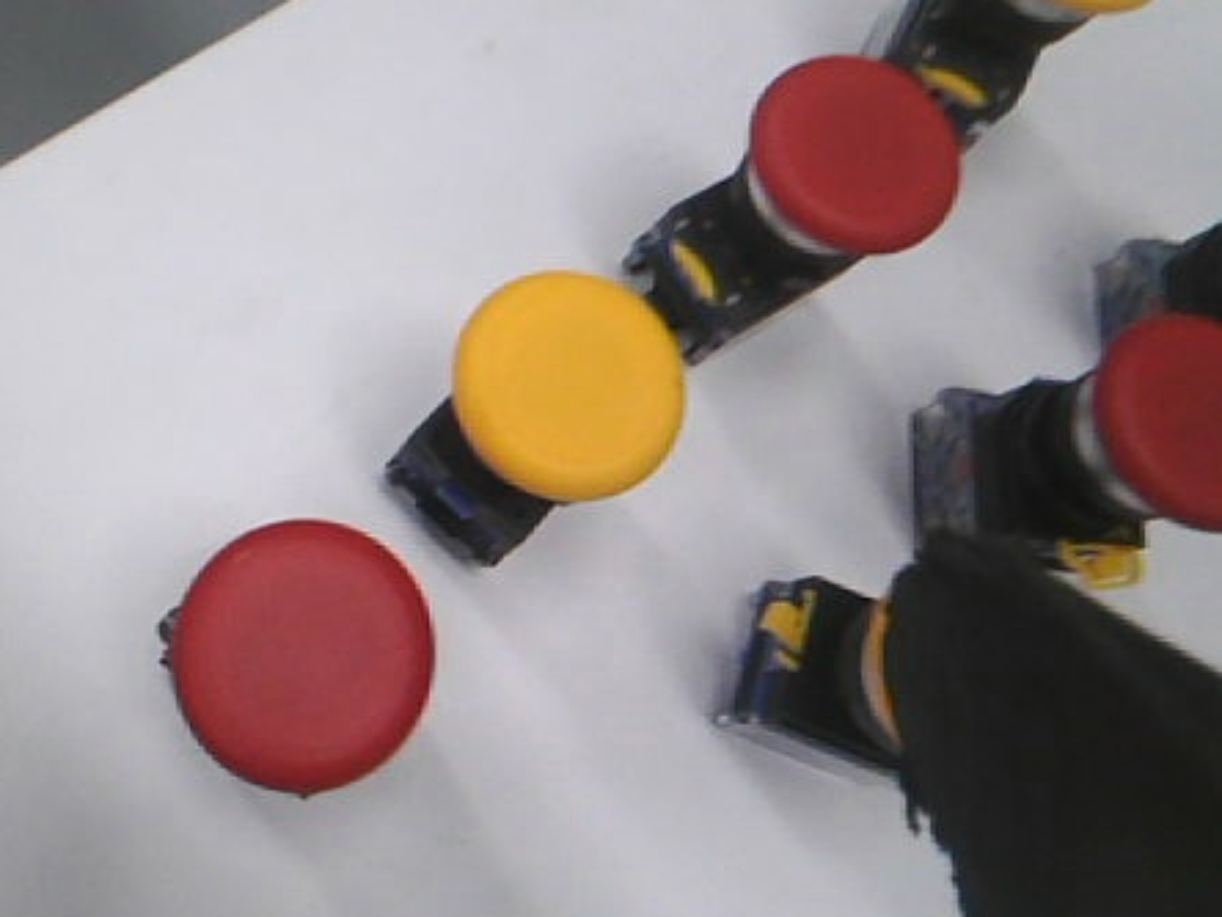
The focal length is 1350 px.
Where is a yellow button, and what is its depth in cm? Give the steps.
Position in the image: (568, 370)
Endpoints: (452, 386), (683, 386)
Apparent size = 683 - 452 = 231 px
Real size ≈ 3.7 cm
Depth = focal length * real size / apparent size = 1350 * 3.7 / 231 = 21.6 cm
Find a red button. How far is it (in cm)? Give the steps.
Position in the image: (301, 645)
Endpoints: (229, 766), (377, 543)
Apparent size = sqrt((377 - 229)^2 + (766 - 543)^2) = 268 px
Real size ≈ 3.7 cm
Depth = focal length * real size / apparent size = 1350 * 3.7 / 268 = 18.6 cm
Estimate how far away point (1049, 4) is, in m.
0.26
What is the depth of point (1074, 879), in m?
0.08
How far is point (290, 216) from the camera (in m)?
0.29
